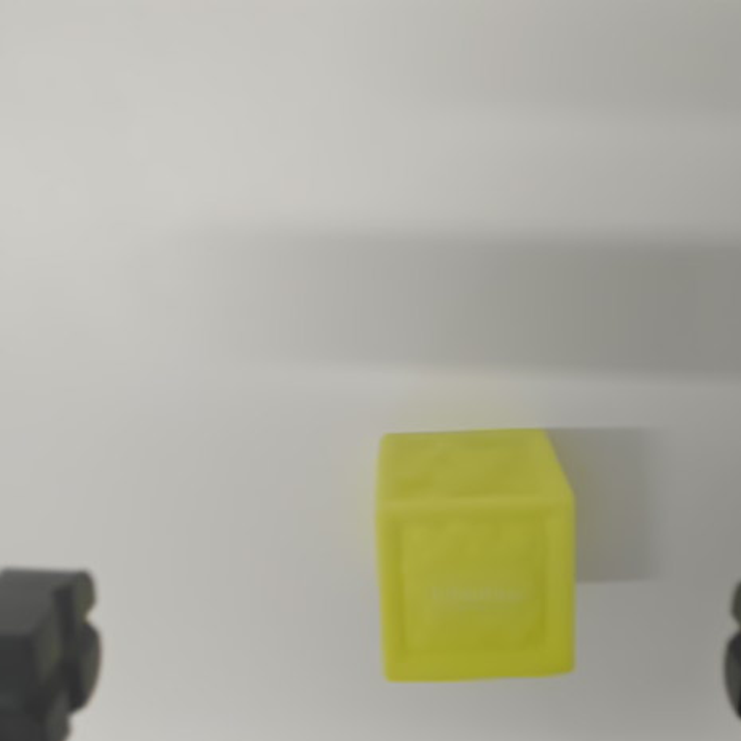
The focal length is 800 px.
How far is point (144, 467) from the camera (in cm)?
26.5
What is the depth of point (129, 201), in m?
0.241
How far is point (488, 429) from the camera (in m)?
0.260
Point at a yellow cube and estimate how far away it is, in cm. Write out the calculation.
Position in the image: (474, 505)
Edges: (472, 432), (481, 676)
Size in the image = √((481 - 472)² + (676 - 432)²) = 244 px
Physical size ≈ 7.2 cm
Depth = focal length · physical size / size in the image = 800 · 7.2 / 244 = 23.6 cm
